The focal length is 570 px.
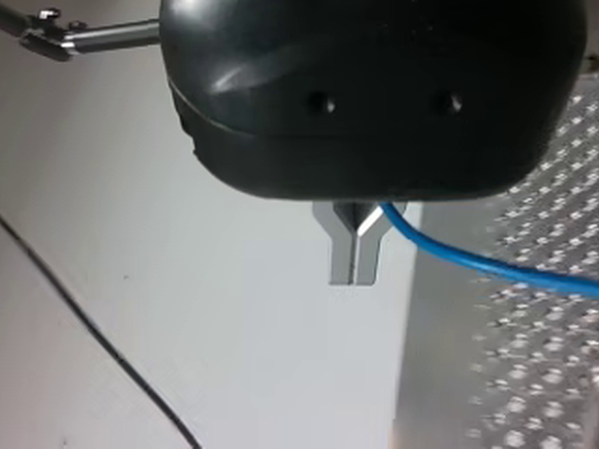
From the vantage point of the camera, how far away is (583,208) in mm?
382

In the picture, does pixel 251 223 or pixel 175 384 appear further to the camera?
pixel 251 223

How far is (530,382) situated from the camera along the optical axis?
0.34 m

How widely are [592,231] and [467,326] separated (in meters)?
0.10

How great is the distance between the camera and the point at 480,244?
0.40 meters

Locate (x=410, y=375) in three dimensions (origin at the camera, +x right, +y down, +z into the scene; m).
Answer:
(0.073, 0.099, 0.369)

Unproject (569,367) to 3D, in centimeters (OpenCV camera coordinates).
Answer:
(16.2, 8.6, 33.6)

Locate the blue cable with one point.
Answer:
[515,272]

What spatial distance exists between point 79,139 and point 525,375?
0.52 meters

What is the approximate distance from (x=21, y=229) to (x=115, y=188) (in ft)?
0.38

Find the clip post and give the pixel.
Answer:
[49, 38]

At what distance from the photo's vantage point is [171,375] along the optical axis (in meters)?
0.45

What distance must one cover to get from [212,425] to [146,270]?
0.16m

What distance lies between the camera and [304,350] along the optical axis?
412 millimetres

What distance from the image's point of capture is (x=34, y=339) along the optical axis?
520 millimetres

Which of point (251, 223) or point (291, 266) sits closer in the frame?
point (291, 266)

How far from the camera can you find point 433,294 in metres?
0.39

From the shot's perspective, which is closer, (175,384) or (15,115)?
(175,384)

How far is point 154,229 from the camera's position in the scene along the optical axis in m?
0.53
